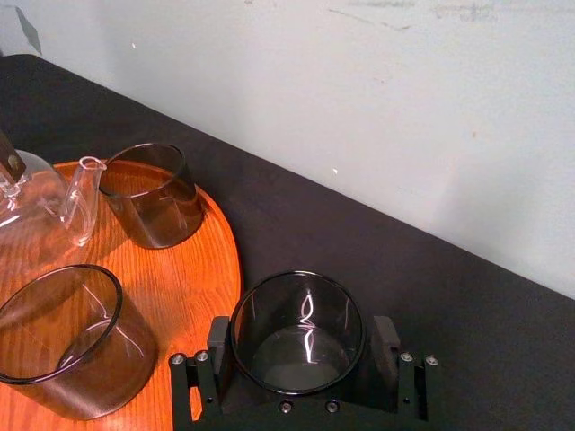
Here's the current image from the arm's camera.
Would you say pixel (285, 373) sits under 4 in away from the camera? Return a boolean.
false
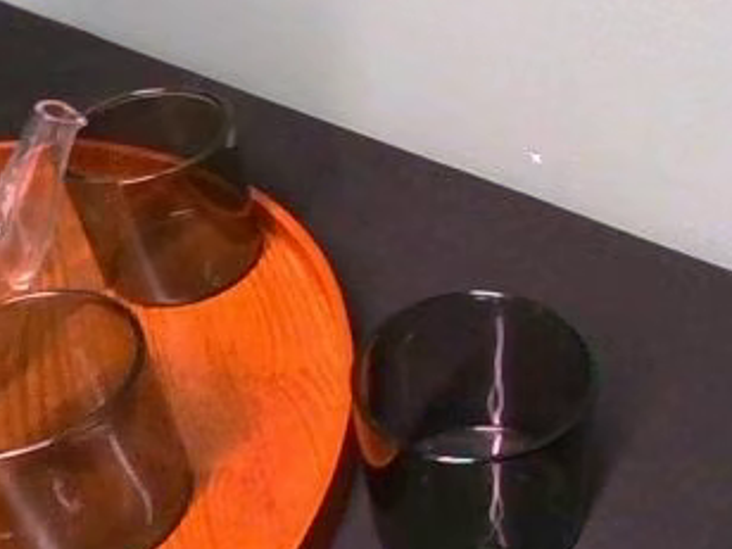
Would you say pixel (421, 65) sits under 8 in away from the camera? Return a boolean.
false
